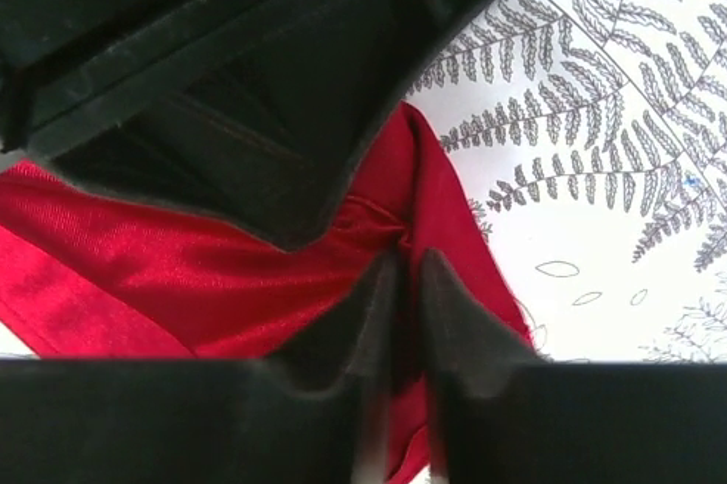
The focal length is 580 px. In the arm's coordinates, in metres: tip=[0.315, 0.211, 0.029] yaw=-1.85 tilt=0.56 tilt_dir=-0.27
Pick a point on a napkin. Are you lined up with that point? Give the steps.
Napkin: pixel (162, 270)
Spot straight below the gripper: (408, 262)
Gap right in the image ≈ -0.070 m
Gap up in the image ≈ -0.009 m
Image right, in the arm's axes = (cos(yaw), sin(yaw)) = (cos(-1.85), sin(-1.85)) = (-0.276, -0.961)
Image up, in the arm's axes = (-sin(yaw), cos(yaw)) = (0.961, -0.276)
Move = gap right × image right + gap up × image up = -0.070 × (-0.276, -0.961) + (-0.009) × (0.961, -0.276) = (0.011, 0.070) m
Goal = tip + move = (0.315, 0.211) + (0.011, 0.070) = (0.326, 0.281) m
Length of the move = √(0.011² + 0.070²) = 0.071 m
Lined up (within 0.02 m)? 0.071 ≥ 0.02, so no
